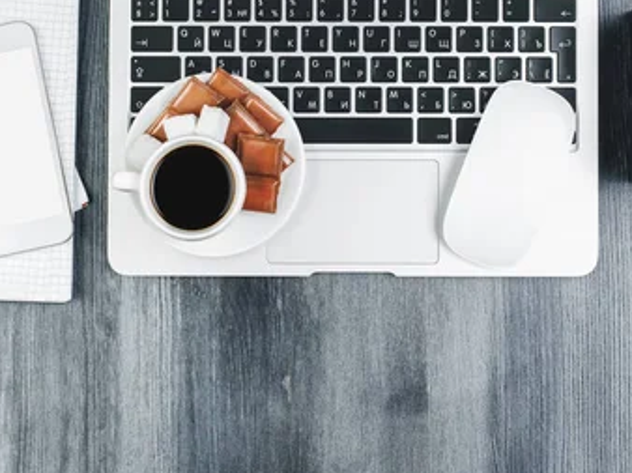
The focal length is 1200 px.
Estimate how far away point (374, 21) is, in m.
0.737
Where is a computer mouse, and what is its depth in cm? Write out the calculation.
Position in the image: (509, 174)
Opposite edges: (475, 262), (545, 88)
Size in pixels = sqrt((545 - 475)^2 + (262 - 88)^2) = 188 px
Real size: about 11.2 cm
Distance = focal length * real size / size in pixels = 1200 * 11.2 / 188 = 71.5 cm
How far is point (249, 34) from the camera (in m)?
0.733
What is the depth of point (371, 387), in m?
0.745
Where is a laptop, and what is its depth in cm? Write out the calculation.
Position in the image: (363, 73)
Opposite edges: (111, 51), (593, 96)
Size in pixels = sqrt((593 - 111)^2 + (96 - 51)^2) = 484 px
Real size: about 29.5 cm
Distance = focal length * real size / size in pixels = 1200 * 29.5 / 484 = 73.1 cm
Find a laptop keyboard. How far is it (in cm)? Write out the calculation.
Position in the image: (359, 47)
Opposite edges: (131, 40), (573, 55)
Size in pixels = sqrt((573 - 131)^2 + (55 - 40)^2) = 442 px
Real size: about 26.9 cm
Distance = focal length * real size / size in pixels = 1200 * 26.9 / 442 = 73.0 cm
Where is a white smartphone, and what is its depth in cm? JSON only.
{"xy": [0, 141], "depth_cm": 73.3}
